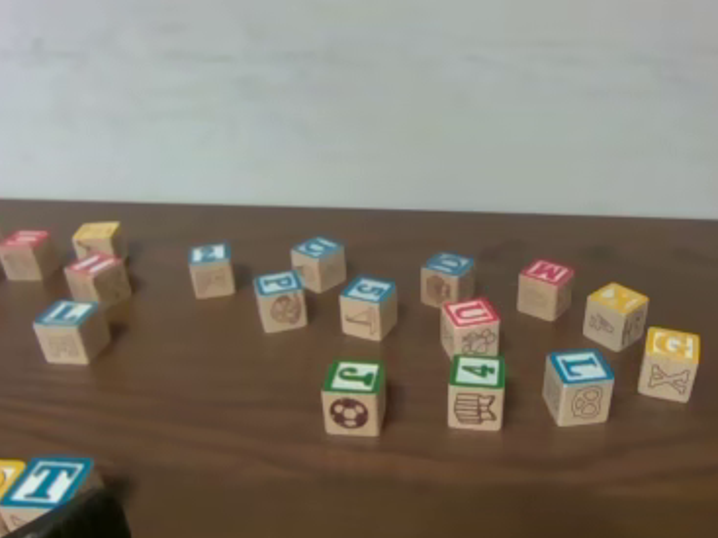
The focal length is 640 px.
Which way, right or left in the camera view, would the cube seen at column 353, row 396 need to slide to close the horizontal gap with the block seen at column 580, row 380?
Answer:
right
If a spotlight sweeping sideways lit the cube seen at column 353, row 396 first and then the block seen at column 580, row 380, which way was it moving, left or right?
Answer:
right
